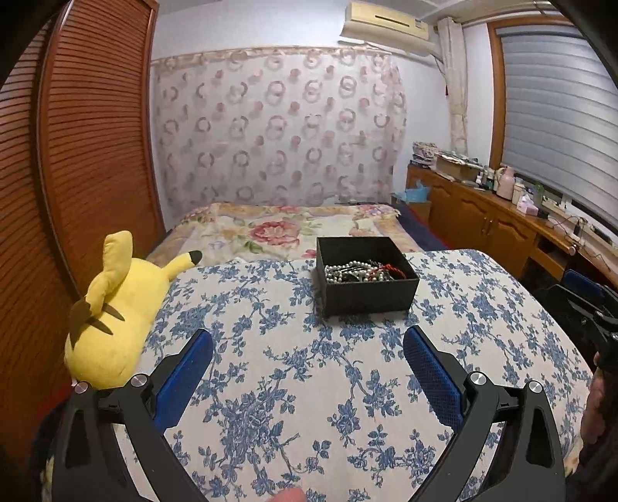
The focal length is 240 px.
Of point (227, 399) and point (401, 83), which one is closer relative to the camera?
point (227, 399)

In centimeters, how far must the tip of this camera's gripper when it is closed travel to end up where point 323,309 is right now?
19.5

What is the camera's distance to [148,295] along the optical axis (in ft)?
1.646

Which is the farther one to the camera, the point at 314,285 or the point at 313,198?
the point at 313,198

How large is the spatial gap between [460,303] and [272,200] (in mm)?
2017

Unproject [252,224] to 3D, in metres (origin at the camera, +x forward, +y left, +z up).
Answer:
(1.299, 0.315, 0.217)

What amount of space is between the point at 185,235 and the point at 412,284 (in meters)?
1.099

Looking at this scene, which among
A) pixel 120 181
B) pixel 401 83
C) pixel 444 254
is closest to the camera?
pixel 444 254

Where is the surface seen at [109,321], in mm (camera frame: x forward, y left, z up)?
(378, 444, -132)

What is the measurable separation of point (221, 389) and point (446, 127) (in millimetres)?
2754

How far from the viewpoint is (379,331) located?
29.1 centimetres

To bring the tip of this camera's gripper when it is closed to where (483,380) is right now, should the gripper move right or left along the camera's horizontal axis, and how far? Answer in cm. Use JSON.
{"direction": "right", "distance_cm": 6.0}

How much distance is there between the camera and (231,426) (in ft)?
0.595

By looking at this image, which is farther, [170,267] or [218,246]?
[218,246]

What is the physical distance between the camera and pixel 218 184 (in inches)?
77.83

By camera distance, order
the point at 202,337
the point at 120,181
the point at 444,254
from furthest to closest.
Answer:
the point at 120,181
the point at 444,254
the point at 202,337

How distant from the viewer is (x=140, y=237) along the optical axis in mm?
933

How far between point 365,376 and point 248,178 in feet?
6.771

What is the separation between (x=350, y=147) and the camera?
77.58 inches

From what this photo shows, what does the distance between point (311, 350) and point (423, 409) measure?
5.85 inches

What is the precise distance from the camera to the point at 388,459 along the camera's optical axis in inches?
5.97

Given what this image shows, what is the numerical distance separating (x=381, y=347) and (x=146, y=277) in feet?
1.897

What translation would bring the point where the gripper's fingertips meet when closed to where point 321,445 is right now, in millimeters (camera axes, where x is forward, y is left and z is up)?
(39, -12, -132)

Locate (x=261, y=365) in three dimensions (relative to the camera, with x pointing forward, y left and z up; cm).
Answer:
(24.8, 5.3, -11.6)

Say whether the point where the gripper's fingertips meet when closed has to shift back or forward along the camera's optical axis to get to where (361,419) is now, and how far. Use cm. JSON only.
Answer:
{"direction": "forward", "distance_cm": 6.2}

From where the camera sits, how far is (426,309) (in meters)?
0.323

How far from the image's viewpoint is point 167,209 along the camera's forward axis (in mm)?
1992
